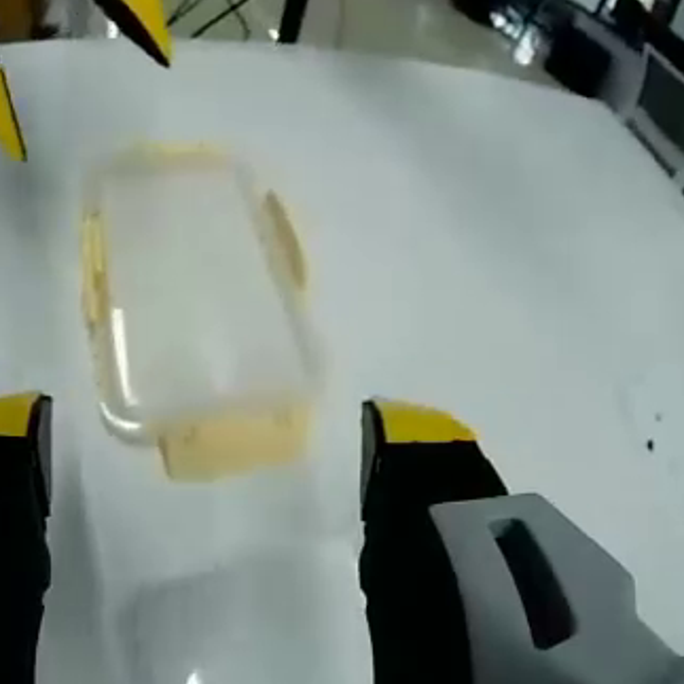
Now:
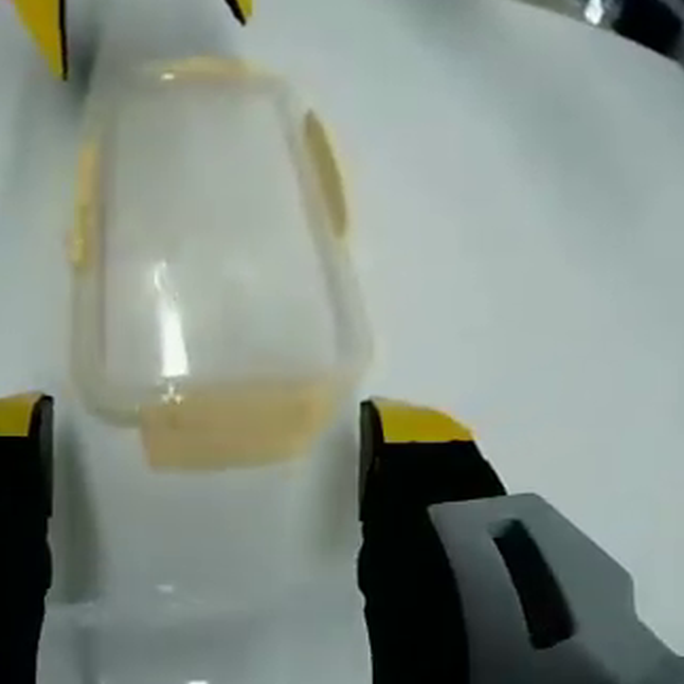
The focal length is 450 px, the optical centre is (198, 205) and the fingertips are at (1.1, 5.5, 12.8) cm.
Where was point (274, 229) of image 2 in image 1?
[242, 284]
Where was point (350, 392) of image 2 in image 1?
[318, 407]
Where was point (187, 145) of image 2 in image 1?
[160, 219]
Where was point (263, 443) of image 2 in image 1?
[256, 453]
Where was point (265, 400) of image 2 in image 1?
[249, 417]
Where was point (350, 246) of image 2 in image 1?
[310, 298]
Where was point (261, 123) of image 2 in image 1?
[223, 197]
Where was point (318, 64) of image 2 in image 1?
[269, 138]
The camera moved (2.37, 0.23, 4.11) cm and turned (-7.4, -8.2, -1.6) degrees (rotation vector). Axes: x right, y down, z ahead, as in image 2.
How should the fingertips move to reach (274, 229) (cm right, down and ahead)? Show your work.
In image 1: (242, 284)
Lens distortion: small
Corrected for the turn = (242, 284) rotated by (7.4, 8.2, 1.6) degrees = (306, 228)
Disparity in x = 306 - 274 = 32 px
Pixels from centre = 306 - 198 = 108 px
Depth = (focal length * move right - pixels from centre * move ahead) / disparity = (450 * 2.37 - 108 * 4.11) / 32 = (1066.5 - 443.88) / 32 = 622.62 / 32 = 19.5 cm
Right of the camera = (x - centre x) * depth / focal length = (274 - 198) * 19.5 / 450 = 3.3 cm
Down from the camera = (y - centre y) * depth / focal length = (229 - 205) * 19.5 / 450 = 1.0 cm
Offset = (right, down, depth) - fingertips = (3.3, 1.0, 19.5) - (1.1, 5.5, 12.8) = (2.2, -4.5, 6.7) cm
Is that point where the fingertips would close? no
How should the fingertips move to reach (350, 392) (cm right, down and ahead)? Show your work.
In image 1: (318, 407)
Lens distortion: too large to triangulate
Depth by eye ≈ 14.7 cm
Right of the camera ≈ 5.5 cm
Down from the camera ≈ 6.8 cm
Offset = (right, down, depth) - fingertips = (5.5, 6.8, 14.7) - (1.1, 5.5, 12.8) = (4.4, 1.3, 1.9) cm
Is that point where the fingertips would close? no
